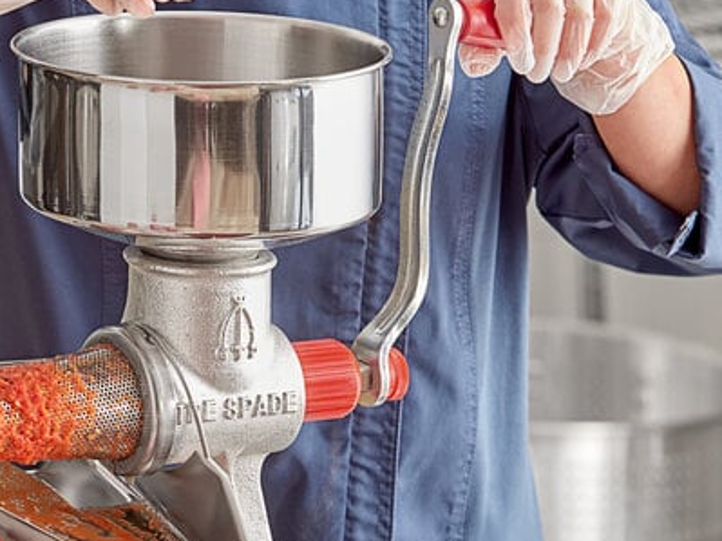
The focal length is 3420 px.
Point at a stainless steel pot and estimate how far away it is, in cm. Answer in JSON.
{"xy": [201, 125], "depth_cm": 198.5}
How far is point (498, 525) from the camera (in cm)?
252.3
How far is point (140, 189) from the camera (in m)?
2.01
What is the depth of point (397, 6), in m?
2.44
